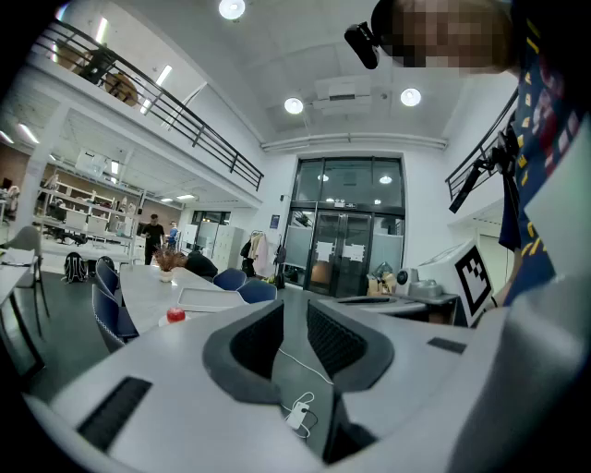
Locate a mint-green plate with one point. Mint-green plate not visible
Locate an apple and estimate the distance from the camera (m). <175, 316>, 0.41 meters
